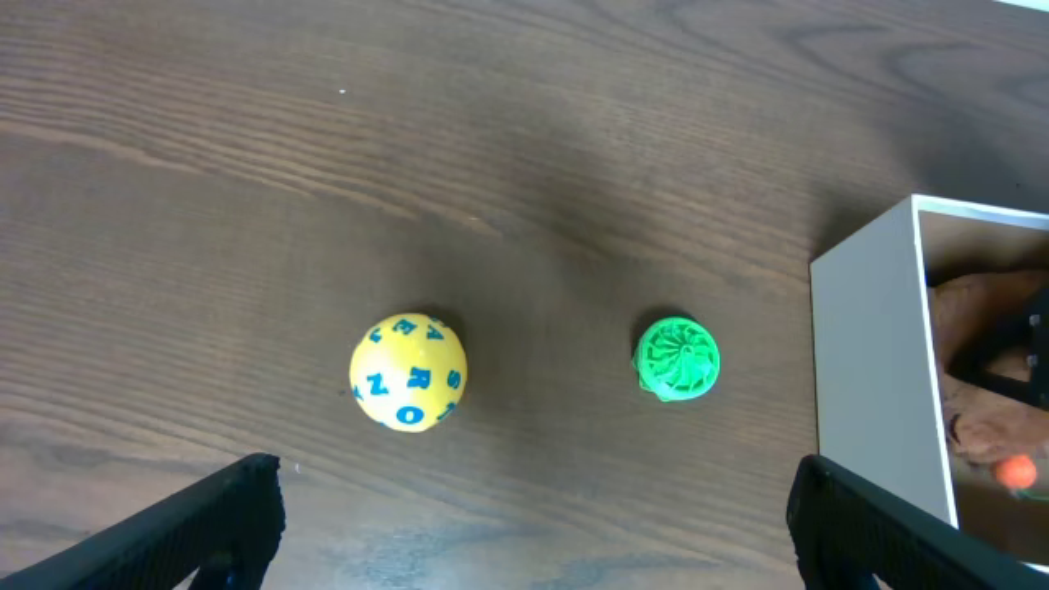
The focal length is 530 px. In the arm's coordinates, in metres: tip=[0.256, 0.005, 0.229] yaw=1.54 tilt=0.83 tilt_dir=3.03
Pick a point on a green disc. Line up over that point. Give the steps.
Green disc: pixel (676, 358)
Spot straight below the gripper: (488, 495)
Offset right in the image ≈ 0.111 m
Offset up in the image ≈ 0.080 m
Image right, in the arm's axes = (cos(yaw), sin(yaw)) = (cos(1.54), sin(1.54)) = (0.031, 1.000)
Image up, in the arm's axes = (-sin(yaw), cos(yaw)) = (-1.000, 0.031)
Move = offset right · image right + offset up · image up = 0.111 · (0.031, 1.000) + 0.080 · (-1.000, 0.031) = (-0.077, 0.113) m
Goal = tip + move = (0.256, 0.005) + (-0.077, 0.113) = (0.179, 0.118) m
Distance to move = √((-0.077)² + 0.113²) = 0.137 m
Lined up before the move (within 0.02 m)? 0.137 ≥ 0.02, so no
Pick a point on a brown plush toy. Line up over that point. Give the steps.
Brown plush toy: pixel (995, 426)
Spot straight below the gripper: (488, 495)
Offset right in the image ≈ 0.283 m
Offset up in the image ≈ 0.039 m
Image right, in the arm's axes = (cos(yaw), sin(yaw)) = (cos(1.54), sin(1.54)) = (0.031, 1.000)
Image up, in the arm's axes = (-sin(yaw), cos(yaw)) = (-1.000, 0.031)
Move = offset right · image right + offset up · image up = 0.283 · (0.031, 1.000) + 0.039 · (-1.000, 0.031) = (-0.030, 0.284) m
Goal = tip + move = (0.256, 0.005) + (-0.030, 0.284) = (0.226, 0.289) m
Distance to move = √((-0.030)² + 0.284²) = 0.286 m
Lined up before the move (within 0.02 m)? 0.286 ≥ 0.02, so no
